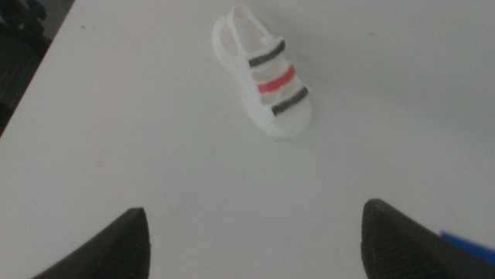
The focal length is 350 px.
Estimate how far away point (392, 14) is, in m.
0.402
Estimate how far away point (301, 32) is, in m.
0.375
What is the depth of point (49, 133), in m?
0.305
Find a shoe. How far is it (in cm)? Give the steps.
Position in the image: (264, 74)
Endpoints: (238, 85), (287, 59)
Span in pixels = sqrt((287 - 238)**2 + (85 - 59)**2) = 55 px
Physical span ~ 5.2 cm
Distance from the camera = focal length * physical span / span in pixels = 350 * 5.2 / 55 = 33.1 cm
